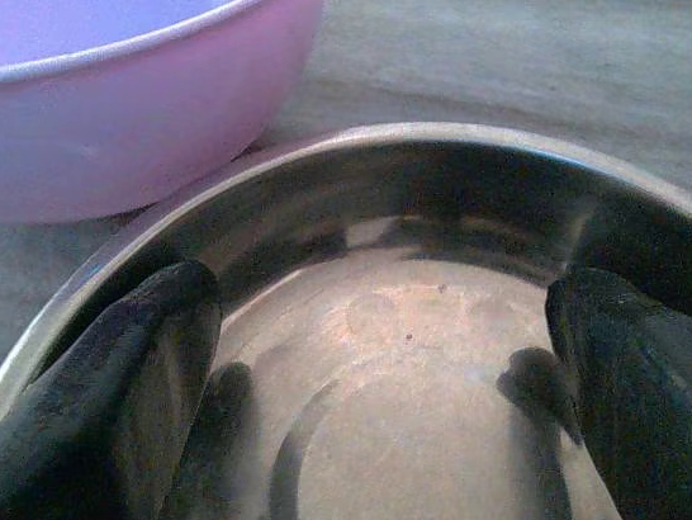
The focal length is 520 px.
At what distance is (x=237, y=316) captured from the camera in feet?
0.377

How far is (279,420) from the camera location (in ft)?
0.336

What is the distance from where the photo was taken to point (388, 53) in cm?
18.6

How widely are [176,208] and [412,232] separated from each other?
0.054 m

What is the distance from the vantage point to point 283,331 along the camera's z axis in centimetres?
11.5

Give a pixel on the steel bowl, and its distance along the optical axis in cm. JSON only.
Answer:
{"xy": [444, 202], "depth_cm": 11.6}

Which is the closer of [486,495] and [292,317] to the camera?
[486,495]

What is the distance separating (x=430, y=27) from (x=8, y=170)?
0.164 metres

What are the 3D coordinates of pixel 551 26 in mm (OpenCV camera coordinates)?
(80, -91, 199)

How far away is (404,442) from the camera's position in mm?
99

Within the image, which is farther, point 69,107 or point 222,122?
point 222,122

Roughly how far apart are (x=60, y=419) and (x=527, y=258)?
0.317 feet

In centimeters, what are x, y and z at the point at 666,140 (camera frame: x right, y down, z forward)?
(9.6, -3.6, 15.3)

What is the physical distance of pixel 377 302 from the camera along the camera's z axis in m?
0.118

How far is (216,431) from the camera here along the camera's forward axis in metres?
0.101

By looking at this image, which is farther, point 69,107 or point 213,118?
point 213,118

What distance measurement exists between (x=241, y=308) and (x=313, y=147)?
3.9cm

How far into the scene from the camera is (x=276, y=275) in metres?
0.118
